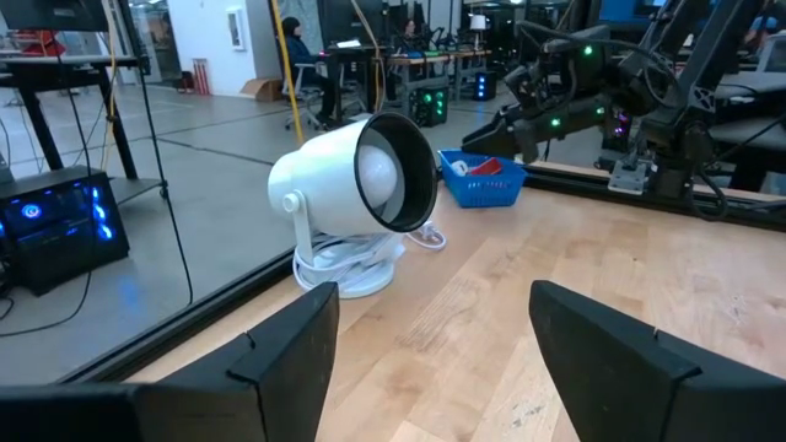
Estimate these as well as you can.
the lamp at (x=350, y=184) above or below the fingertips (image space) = Above.
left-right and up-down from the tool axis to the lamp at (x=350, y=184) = Left: 4.8 centimeters, then down: 2.4 centimeters.
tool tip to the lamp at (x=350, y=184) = 22.3 centimeters.
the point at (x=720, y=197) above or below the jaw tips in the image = Above.
